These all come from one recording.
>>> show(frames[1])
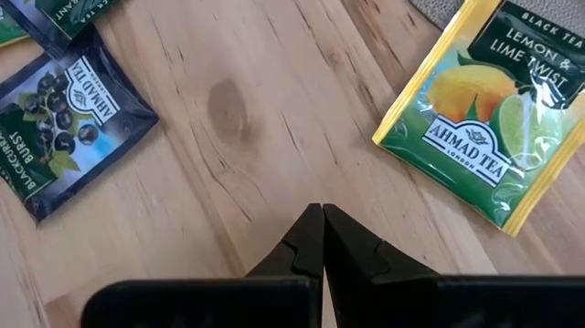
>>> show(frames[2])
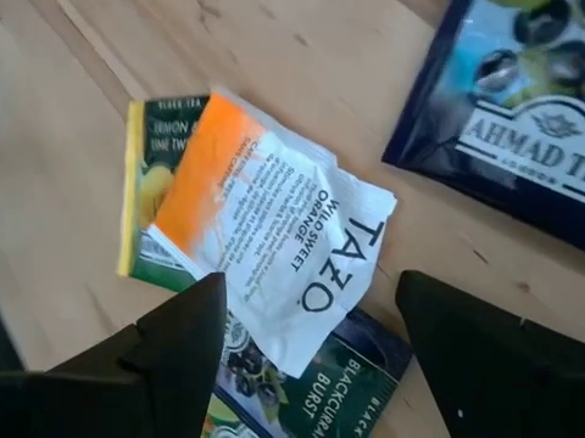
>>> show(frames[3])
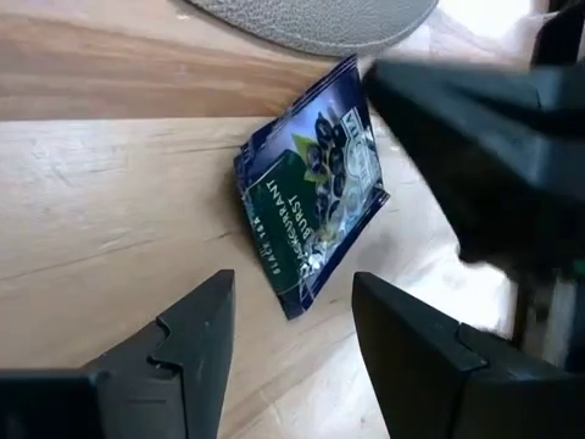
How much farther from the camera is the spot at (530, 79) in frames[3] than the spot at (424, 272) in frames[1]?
5.6 cm
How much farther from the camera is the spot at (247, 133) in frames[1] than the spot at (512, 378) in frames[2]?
5.9 cm
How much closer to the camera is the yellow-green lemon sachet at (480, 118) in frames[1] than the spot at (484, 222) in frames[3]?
2.9 cm
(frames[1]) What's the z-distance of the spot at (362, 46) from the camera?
12.2 cm
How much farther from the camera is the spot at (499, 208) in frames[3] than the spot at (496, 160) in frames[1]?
2.1 cm
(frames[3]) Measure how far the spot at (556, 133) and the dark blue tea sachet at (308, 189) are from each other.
7.3 cm
